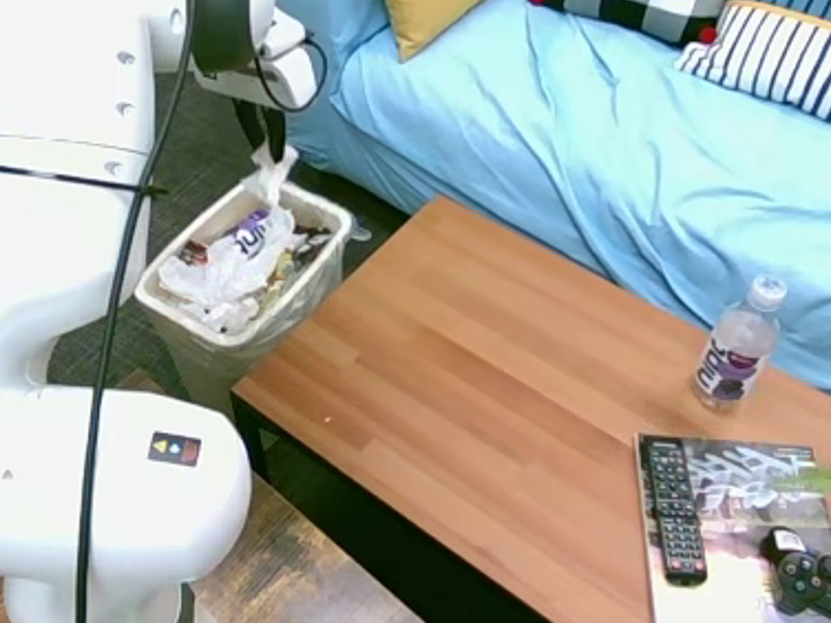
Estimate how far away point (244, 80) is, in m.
1.12
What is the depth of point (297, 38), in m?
1.06
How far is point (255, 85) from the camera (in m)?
1.11
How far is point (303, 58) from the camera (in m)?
1.06
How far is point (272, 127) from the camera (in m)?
1.15
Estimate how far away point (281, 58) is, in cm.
104.8
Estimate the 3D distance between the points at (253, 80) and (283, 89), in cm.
5.7
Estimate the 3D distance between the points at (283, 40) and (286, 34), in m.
0.01
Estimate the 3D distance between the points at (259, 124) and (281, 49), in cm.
16.8
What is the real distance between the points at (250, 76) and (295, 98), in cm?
7.8
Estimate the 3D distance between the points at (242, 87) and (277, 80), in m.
0.08
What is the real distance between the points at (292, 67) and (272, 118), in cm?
10.4
